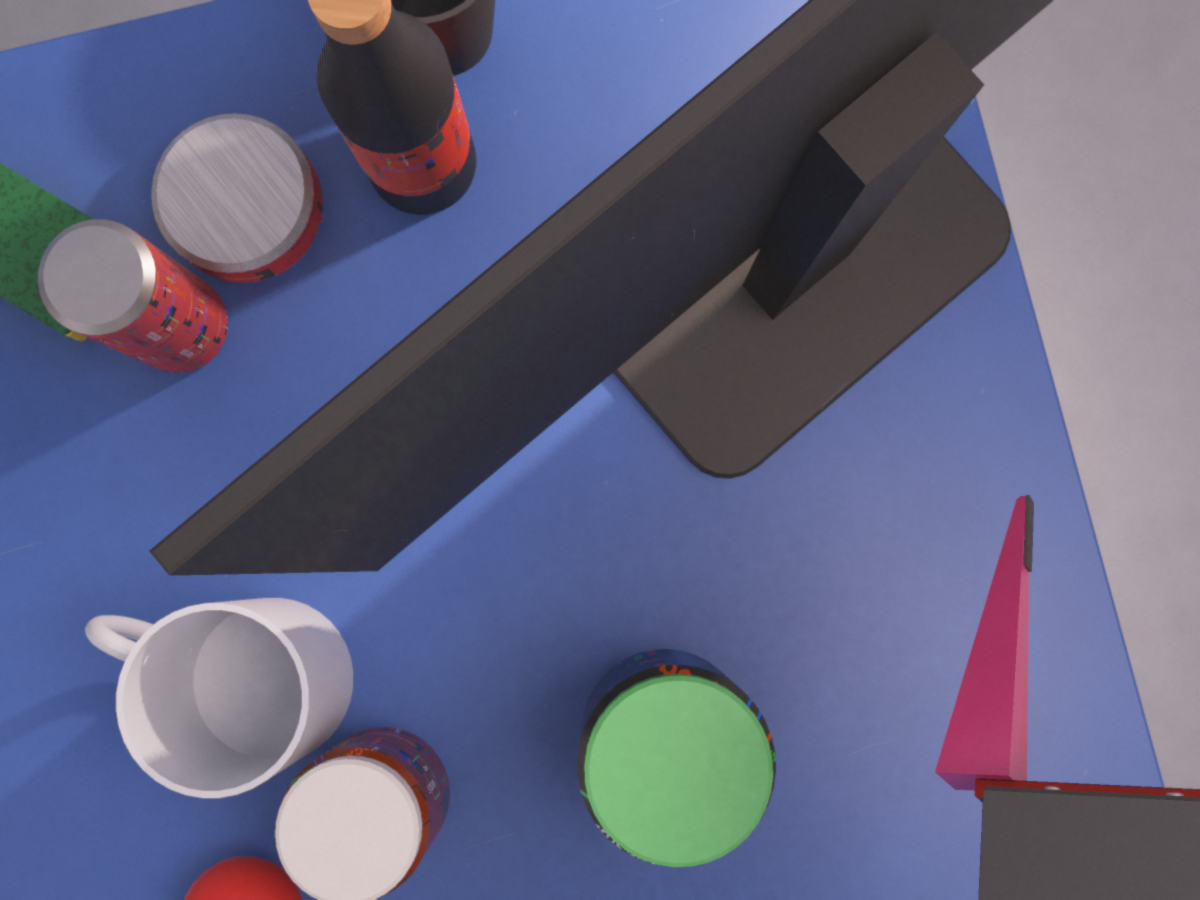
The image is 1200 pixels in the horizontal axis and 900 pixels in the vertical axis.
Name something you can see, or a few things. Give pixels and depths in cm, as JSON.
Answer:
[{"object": "jar", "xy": [362, 815], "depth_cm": 63.8}]

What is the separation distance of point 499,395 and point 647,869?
1.171 feet

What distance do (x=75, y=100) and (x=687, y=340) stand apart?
1.186 ft

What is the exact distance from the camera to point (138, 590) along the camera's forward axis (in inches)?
29.86

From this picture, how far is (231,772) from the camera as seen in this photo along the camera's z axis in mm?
692

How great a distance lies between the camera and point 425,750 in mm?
727

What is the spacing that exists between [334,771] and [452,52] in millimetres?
366

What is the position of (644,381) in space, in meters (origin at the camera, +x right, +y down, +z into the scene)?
(0.024, -0.037, 0.757)

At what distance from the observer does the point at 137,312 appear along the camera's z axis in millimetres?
638

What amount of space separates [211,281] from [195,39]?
136 mm

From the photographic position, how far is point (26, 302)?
74.2 cm

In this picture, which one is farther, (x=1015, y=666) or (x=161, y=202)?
(x=161, y=202)

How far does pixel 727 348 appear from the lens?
75.9 cm

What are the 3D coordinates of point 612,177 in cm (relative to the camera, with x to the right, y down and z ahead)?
(0.3, -6.9, 35.7)

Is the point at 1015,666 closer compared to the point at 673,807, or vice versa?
the point at 1015,666

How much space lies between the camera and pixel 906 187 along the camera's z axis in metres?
0.766

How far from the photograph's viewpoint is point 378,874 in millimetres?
635

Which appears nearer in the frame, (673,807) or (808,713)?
(673,807)
